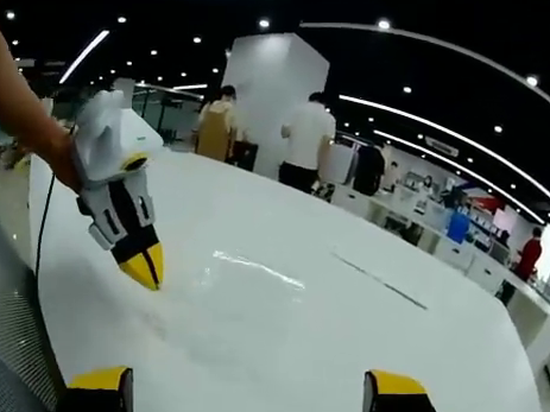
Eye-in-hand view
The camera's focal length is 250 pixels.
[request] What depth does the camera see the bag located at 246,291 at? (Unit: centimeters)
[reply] 32.6 centimeters
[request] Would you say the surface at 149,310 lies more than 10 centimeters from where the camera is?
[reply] yes
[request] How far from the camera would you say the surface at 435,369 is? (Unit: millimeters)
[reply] 253 millimeters
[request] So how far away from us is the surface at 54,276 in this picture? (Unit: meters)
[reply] 0.224 meters
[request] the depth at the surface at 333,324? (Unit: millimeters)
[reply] 307 millimeters
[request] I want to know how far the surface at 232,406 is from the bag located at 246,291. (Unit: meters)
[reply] 0.172 meters
